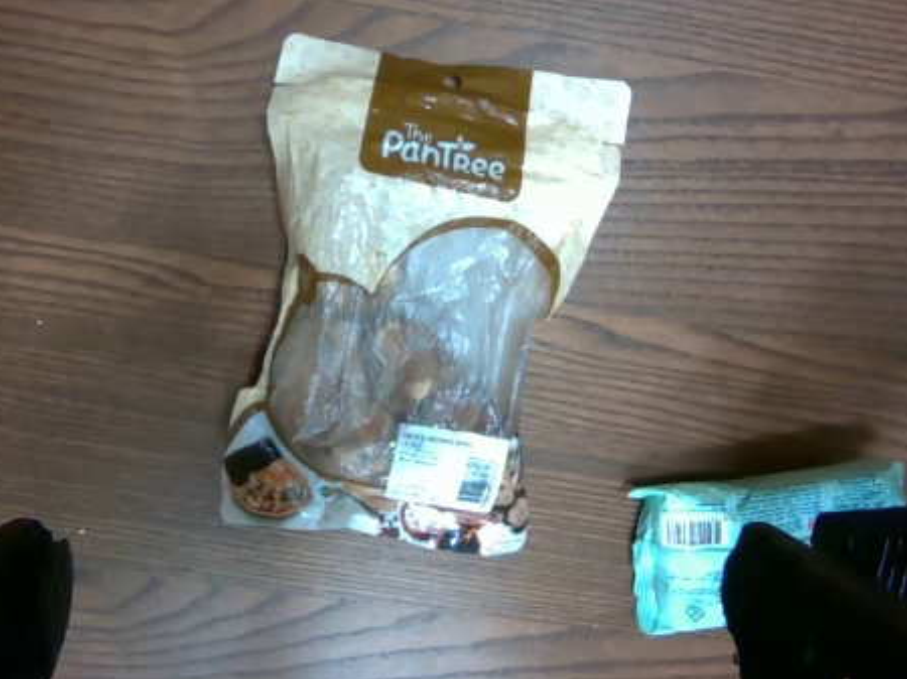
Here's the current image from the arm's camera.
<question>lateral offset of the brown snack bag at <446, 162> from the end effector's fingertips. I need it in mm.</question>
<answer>right by 28</answer>
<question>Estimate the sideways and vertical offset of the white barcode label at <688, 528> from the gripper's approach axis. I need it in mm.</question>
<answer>right by 146 / down by 149</answer>
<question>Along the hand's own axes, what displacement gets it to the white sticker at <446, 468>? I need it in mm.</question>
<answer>right by 30 / down by 110 / forward by 162</answer>
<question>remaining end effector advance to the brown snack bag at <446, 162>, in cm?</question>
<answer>21.1</answer>
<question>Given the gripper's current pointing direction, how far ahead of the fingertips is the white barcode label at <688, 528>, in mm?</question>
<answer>165</answer>
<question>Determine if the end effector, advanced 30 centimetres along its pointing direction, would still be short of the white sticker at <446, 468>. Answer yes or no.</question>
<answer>No</answer>
